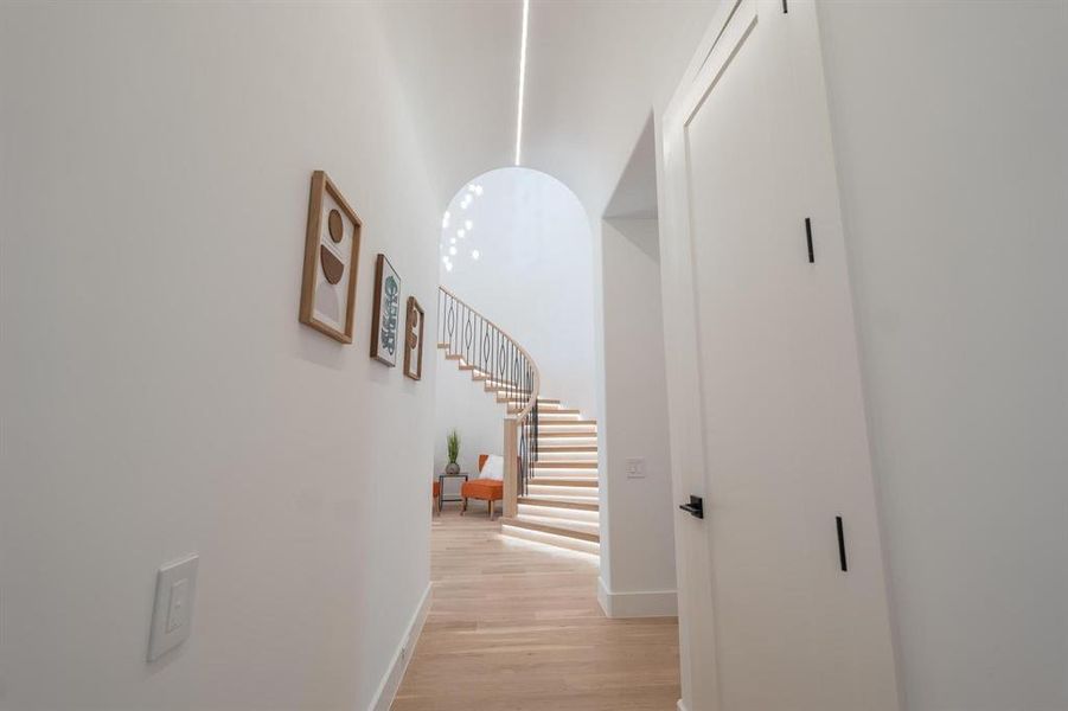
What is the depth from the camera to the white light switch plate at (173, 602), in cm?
67.2
